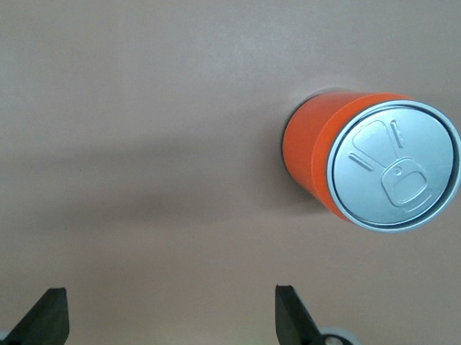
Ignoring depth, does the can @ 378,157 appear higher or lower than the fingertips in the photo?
The can @ 378,157 is higher in the photo.
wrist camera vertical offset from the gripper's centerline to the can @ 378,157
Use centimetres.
A correction of 3.7 cm up.
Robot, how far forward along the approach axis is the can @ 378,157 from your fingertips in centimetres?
Still 26.3 cm.
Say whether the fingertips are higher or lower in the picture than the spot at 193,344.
In the picture, the fingertips appear higher than the spot at 193,344.
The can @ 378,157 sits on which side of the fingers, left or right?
Easy: right.
